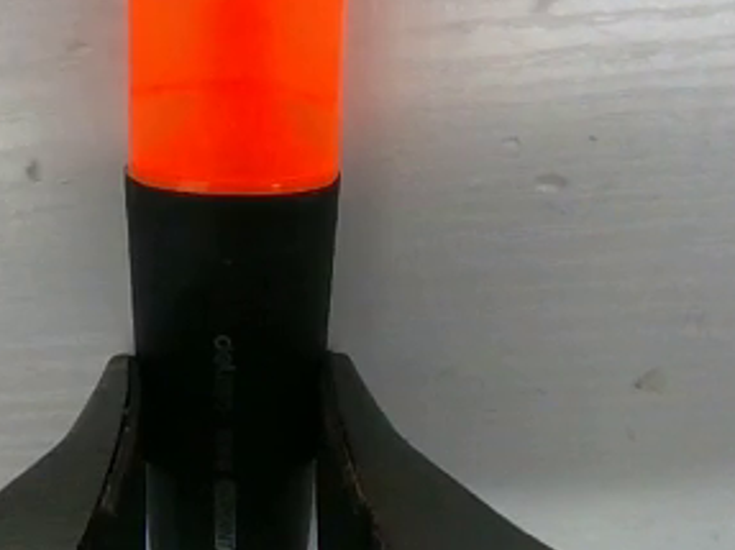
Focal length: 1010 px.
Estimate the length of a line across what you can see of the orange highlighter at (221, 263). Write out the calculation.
Actual size: about 2.6 cm
Edges: (131, 263), (330, 265)
Size in pixels = sqrt((330 - 131)^2 + (265 - 263)^2) = 199 px
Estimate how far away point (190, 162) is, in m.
0.120
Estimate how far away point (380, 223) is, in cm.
14.1
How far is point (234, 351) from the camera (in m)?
0.130
